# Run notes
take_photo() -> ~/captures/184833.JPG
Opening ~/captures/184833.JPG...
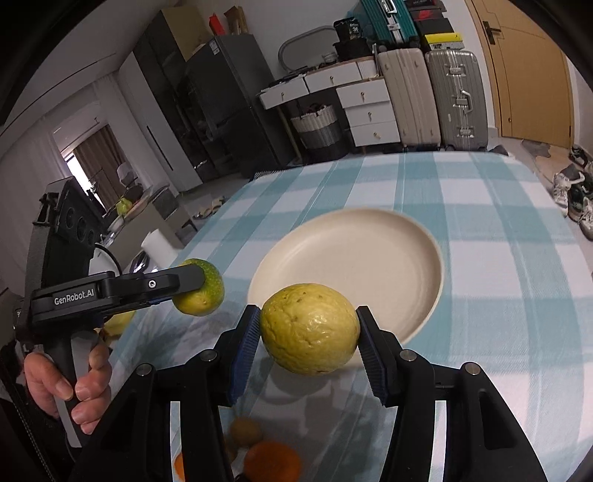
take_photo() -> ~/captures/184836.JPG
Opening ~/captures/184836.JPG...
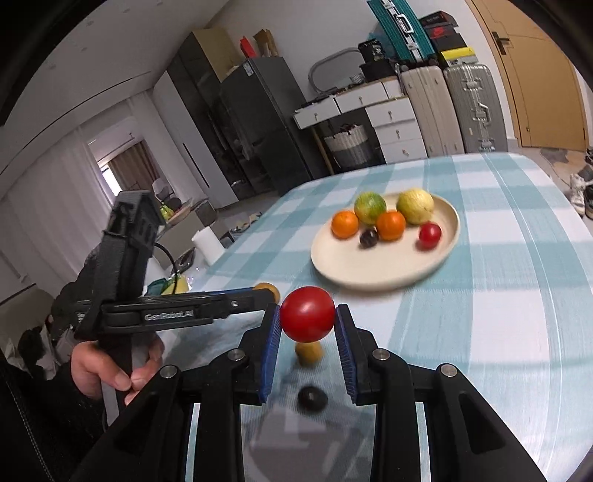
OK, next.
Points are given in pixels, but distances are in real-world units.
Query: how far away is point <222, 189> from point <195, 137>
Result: Roughly 0.895m in a straight line.
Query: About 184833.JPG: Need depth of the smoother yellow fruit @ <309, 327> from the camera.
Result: It's 0.092m away.
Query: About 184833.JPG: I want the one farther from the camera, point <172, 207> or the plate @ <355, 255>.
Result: That's point <172, 207>.
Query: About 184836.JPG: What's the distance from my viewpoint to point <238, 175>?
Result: It's about 2.759m away.
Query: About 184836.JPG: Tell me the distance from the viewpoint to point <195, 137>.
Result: 2.601m.
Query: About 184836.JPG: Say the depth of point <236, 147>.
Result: The depth is 2.455m.
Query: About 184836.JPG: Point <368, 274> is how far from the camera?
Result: Point <368, 274> sits about 0.261m away.
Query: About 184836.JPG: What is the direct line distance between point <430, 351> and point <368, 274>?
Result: Close to 0.121m.
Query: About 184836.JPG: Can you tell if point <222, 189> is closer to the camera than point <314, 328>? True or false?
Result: False
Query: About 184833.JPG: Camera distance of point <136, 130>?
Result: 2.261m.
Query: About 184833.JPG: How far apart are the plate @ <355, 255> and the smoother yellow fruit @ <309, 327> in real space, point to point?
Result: 0.176m or so.
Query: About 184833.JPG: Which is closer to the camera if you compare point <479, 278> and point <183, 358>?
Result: The closer one is point <479, 278>.
